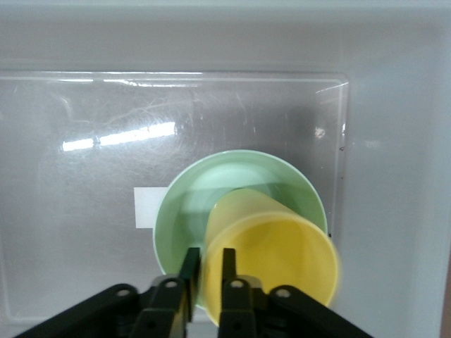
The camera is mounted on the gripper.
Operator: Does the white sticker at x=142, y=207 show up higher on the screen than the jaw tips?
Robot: Yes
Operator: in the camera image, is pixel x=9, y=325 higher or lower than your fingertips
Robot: Lower
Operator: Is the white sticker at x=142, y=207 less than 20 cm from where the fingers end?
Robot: Yes
